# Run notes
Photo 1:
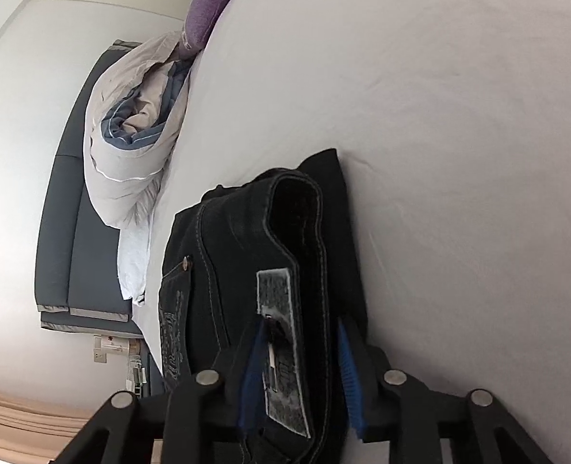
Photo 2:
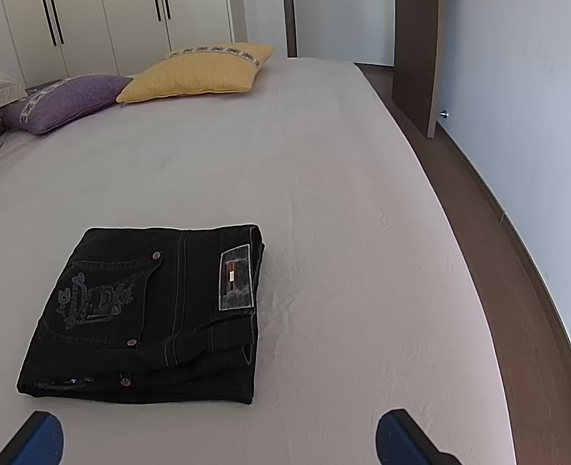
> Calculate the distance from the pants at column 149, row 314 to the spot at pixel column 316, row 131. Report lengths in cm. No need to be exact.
Roughly 60 centimetres.
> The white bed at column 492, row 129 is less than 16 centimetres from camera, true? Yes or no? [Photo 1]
Yes.
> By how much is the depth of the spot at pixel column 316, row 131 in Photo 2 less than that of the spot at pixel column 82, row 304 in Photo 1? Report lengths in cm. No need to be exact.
51 centimetres.
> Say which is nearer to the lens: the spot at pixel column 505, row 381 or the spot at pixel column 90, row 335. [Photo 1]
The spot at pixel column 505, row 381.
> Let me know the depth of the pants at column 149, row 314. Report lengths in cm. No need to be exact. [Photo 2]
Roughly 38 centimetres.
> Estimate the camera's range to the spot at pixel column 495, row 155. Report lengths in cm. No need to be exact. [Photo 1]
Roughly 8 centimetres.
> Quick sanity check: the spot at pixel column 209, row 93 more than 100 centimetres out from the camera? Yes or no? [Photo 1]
No.
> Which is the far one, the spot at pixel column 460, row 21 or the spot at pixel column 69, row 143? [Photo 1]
The spot at pixel column 69, row 143.
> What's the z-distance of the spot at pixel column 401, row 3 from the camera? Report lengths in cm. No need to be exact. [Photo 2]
Roughly 275 centimetres.
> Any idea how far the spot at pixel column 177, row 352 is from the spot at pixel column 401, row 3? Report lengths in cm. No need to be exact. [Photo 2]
Roughly 340 centimetres.
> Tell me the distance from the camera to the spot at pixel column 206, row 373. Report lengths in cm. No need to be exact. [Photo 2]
Roughly 33 centimetres.
